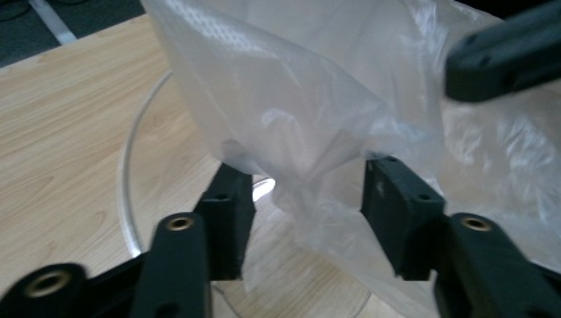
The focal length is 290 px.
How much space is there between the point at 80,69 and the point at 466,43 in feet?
1.275

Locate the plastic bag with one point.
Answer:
(298, 100)

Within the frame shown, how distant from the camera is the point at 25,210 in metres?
0.245

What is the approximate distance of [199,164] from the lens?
0.927ft

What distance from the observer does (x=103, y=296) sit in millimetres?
61

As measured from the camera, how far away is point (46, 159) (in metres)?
0.271

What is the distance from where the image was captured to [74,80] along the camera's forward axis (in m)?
0.328

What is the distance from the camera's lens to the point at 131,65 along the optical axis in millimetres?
348

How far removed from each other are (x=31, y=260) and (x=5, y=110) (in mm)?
174

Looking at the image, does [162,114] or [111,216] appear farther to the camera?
[162,114]

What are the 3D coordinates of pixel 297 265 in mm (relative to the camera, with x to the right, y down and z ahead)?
(14, 89, 240)

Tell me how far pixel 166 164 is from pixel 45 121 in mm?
140

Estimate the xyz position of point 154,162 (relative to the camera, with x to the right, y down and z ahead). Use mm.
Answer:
(-124, 3, 280)

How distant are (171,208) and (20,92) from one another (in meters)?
0.227

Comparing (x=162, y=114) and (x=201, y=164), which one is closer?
(x=201, y=164)

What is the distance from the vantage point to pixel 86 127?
0.966 ft

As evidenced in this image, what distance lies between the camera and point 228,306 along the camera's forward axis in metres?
0.219

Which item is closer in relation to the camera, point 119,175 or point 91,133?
point 119,175
